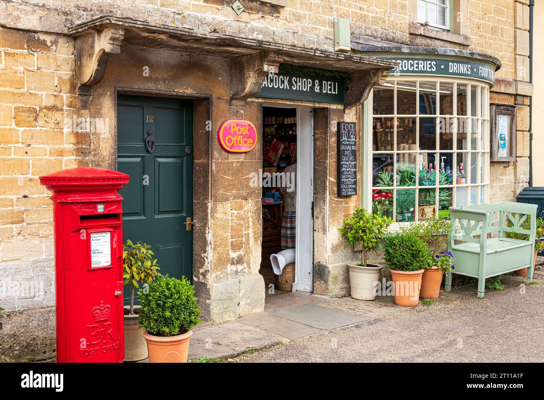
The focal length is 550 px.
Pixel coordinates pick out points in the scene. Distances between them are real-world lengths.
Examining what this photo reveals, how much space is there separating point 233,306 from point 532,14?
27.8 feet

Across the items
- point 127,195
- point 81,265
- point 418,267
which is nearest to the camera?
point 81,265

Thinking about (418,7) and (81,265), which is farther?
(418,7)

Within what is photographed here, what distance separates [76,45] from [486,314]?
5401 millimetres

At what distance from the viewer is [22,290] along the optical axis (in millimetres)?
4832

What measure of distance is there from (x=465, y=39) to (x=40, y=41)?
6727mm

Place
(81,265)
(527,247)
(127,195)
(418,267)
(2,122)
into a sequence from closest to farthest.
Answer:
(81,265)
(2,122)
(127,195)
(418,267)
(527,247)

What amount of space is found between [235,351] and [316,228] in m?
2.69

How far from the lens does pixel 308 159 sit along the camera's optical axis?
297 inches

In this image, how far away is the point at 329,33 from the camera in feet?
23.8

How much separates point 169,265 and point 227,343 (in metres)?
1.20

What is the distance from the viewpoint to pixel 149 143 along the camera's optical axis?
5.82m

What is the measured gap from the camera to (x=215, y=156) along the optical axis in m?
6.09

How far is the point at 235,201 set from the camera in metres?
6.35

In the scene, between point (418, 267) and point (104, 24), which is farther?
point (418, 267)

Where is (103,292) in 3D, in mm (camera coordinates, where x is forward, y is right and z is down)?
(4074, -1240, 678)

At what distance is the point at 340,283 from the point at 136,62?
3.90 meters

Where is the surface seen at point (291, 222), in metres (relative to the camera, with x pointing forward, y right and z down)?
(7.95, 0.27, 0.33)

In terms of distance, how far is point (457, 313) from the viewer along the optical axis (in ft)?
21.8

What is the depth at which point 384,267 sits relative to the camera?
7.62 metres

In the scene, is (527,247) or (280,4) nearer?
(280,4)

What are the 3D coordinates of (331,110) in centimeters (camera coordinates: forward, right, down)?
(732, 79, -118)

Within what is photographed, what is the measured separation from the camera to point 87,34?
4945 mm
